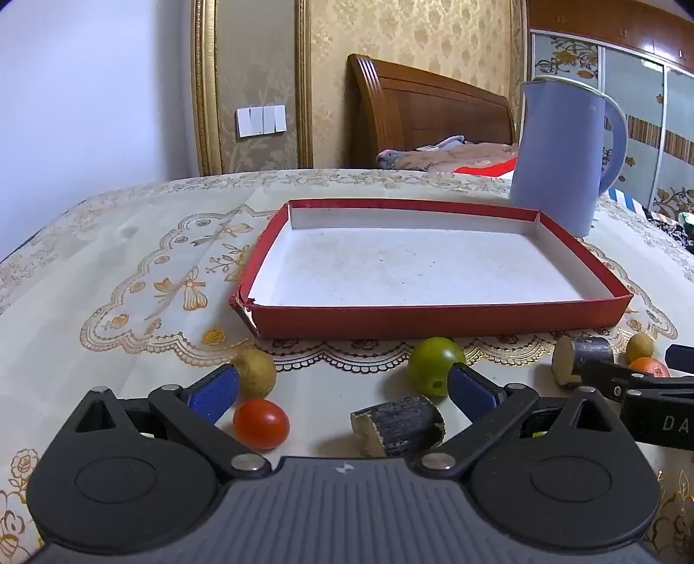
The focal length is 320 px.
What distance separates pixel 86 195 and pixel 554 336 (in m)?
1.03

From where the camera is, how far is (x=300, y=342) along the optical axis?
21.7 centimetres

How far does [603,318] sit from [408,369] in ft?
0.63

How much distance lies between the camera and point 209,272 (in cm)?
28.8

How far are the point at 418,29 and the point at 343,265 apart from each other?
1.66 meters

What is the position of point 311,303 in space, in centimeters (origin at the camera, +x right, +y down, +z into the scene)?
(-2.6, 1.2, 25.3)

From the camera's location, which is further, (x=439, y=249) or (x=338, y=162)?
(x=338, y=162)

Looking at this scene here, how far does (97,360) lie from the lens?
0.19m

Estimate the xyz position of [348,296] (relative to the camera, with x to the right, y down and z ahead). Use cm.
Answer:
(0.4, 0.7, 26.1)

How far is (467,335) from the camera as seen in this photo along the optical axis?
0.709ft

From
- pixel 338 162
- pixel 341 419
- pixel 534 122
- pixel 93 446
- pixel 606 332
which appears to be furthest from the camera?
pixel 338 162

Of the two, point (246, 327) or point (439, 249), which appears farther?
point (439, 249)

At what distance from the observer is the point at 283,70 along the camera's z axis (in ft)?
2.85

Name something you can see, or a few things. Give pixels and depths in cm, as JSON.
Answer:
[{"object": "red tomato", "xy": [261, 423], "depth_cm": 14.0}, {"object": "tan fruit", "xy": [256, 369], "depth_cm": 16.8}, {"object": "green fruit", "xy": [436, 367], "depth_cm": 16.7}]

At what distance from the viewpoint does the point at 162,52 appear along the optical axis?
2.116 feet

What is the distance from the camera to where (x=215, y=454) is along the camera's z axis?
0.06 metres

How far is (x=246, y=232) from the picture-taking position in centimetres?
36.5
